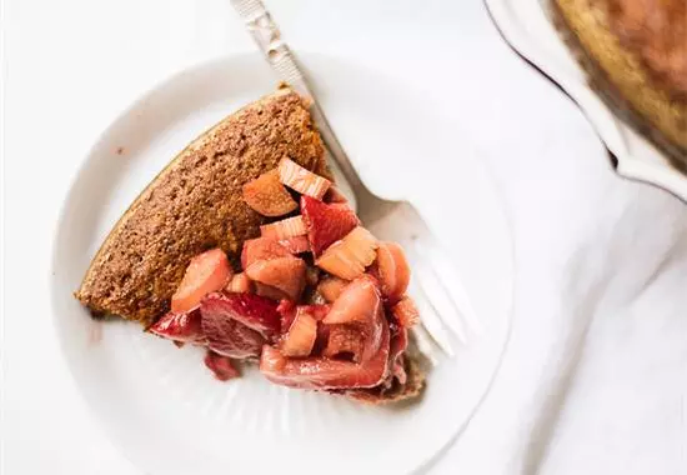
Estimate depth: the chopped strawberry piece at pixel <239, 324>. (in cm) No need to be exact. roughly 53 cm
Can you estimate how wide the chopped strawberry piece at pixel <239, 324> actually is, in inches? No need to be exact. roughly 1 in
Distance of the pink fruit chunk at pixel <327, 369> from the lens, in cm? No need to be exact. roughly 53 cm
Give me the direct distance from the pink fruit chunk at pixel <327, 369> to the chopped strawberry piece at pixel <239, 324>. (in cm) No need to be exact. roughly 4 cm
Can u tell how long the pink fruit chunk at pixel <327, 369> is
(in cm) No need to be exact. roughly 5 cm
